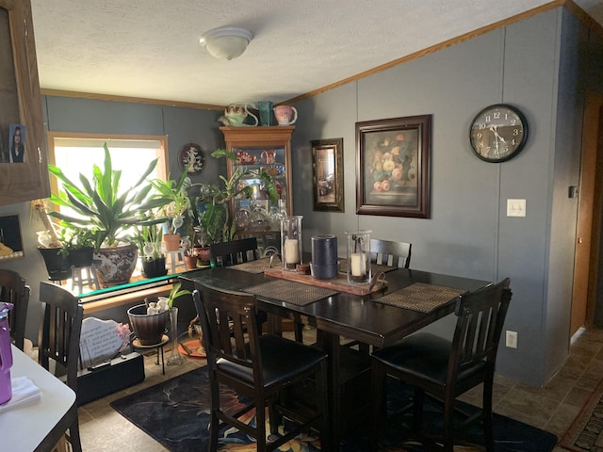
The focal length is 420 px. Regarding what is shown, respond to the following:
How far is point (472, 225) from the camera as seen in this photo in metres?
3.07

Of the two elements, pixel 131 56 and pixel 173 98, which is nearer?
pixel 131 56

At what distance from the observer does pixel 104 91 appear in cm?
330

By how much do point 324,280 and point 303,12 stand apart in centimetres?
146

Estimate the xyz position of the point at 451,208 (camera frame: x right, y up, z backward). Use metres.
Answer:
(1.12, 0.13, -3.17)

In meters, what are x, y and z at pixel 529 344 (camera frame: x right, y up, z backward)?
(1.54, -0.80, -2.85)

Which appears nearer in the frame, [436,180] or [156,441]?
[156,441]

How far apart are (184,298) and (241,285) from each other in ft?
5.74

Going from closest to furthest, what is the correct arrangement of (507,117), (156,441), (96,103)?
(156,441), (507,117), (96,103)

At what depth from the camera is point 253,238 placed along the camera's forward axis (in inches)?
127

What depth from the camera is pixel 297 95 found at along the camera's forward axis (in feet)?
13.4

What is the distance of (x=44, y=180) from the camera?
1222 millimetres

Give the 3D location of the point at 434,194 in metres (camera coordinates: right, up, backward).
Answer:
(1.02, 0.24, -3.25)

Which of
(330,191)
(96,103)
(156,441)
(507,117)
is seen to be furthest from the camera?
(330,191)

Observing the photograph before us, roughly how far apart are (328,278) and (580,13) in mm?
2356

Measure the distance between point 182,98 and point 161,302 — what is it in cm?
180

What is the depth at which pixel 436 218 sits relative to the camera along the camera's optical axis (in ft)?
10.7

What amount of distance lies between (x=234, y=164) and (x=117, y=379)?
211cm

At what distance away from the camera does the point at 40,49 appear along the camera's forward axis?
2385mm

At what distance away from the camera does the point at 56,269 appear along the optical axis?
2.86m

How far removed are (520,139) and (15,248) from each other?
3.50 m

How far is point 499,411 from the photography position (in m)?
2.57

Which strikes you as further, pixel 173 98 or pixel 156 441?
pixel 173 98
